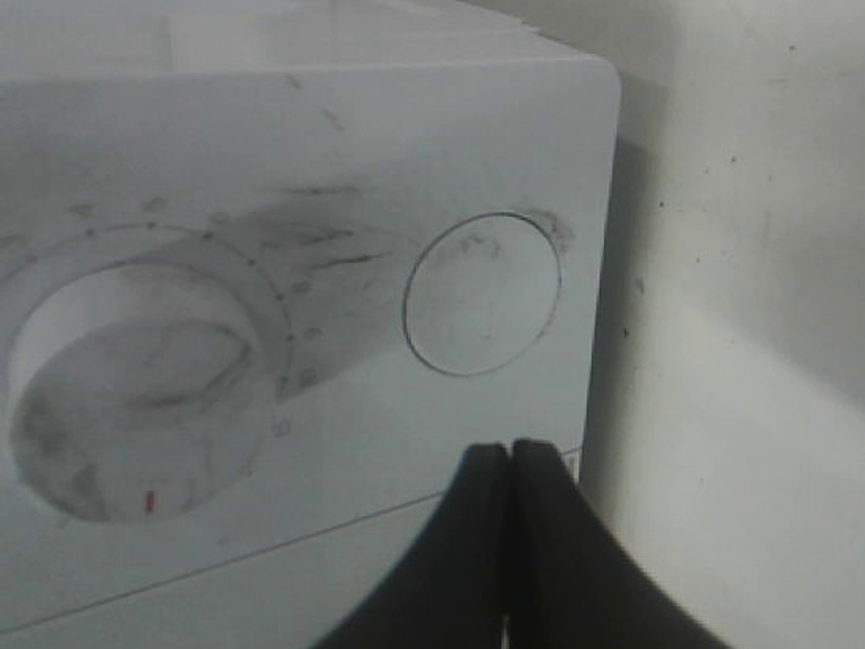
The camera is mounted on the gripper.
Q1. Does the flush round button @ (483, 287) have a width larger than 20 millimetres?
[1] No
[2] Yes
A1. 2

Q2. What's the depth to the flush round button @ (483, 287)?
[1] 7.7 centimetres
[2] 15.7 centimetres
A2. 2

